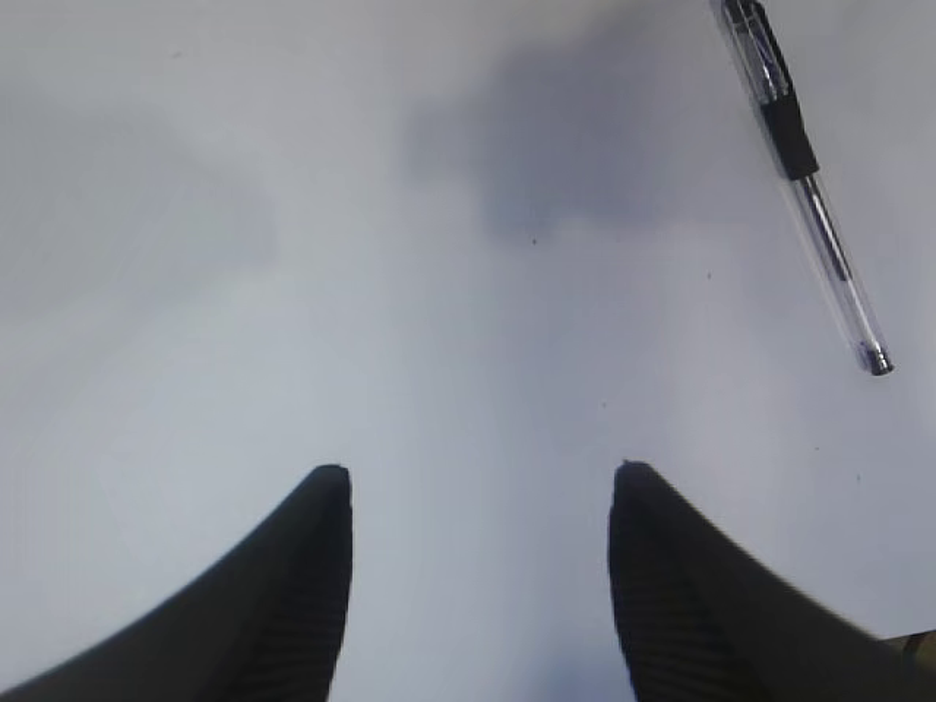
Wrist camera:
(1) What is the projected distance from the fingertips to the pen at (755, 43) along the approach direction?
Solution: roughly 173 millimeters
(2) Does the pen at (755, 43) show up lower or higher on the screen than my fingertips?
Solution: higher
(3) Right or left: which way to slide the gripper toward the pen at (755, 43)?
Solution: right
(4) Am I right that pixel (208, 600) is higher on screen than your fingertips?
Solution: no
